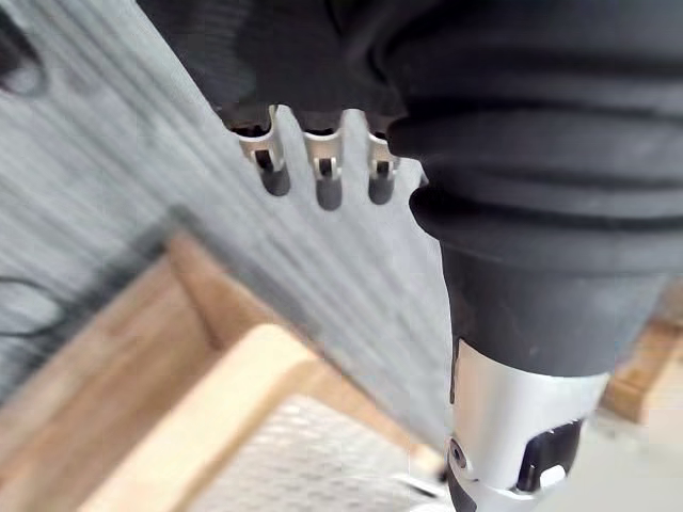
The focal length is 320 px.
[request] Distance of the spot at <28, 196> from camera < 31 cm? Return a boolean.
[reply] False
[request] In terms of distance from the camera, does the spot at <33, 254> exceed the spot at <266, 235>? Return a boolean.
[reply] False
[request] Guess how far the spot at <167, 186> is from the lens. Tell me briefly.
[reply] Depth: 54.2 cm.
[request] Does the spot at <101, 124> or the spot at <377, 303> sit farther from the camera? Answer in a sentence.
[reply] That would be the spot at <377, 303>.
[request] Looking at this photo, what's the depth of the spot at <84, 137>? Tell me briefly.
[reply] 46.7 cm from the camera.
